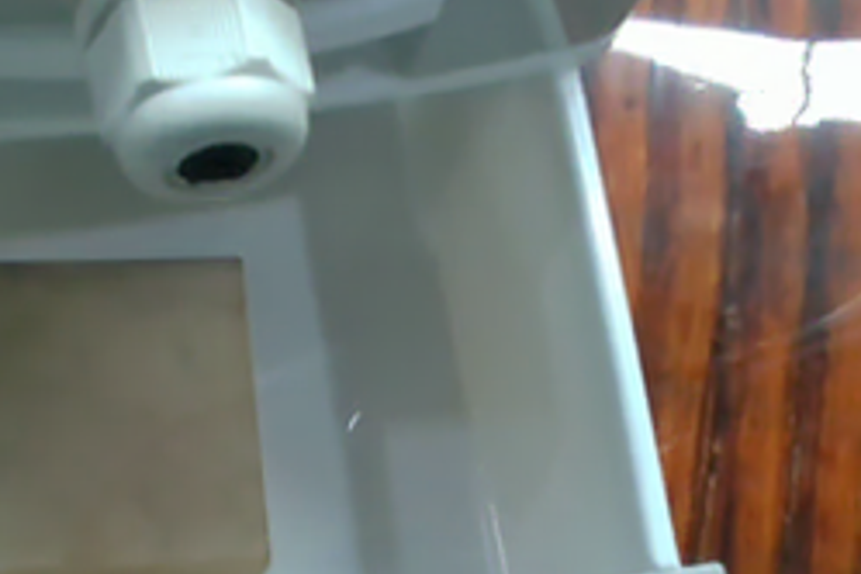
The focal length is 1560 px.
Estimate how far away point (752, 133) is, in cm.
38.9
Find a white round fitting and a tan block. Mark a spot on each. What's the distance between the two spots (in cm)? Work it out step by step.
White round fitting: at (184, 19), depth ≈ 16.8 cm
Tan block: at (102, 482), depth ≈ 25.4 cm
Difference across the image ≈ 5.2 cm
Depth difference = 25.4 − 16.8 = 8.6 cm
Distance = √(difference across the image² + depth difference²) = √(5.2² + 8.6²) = 10.0 cm
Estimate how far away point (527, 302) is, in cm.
28.3
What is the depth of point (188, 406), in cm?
25.6
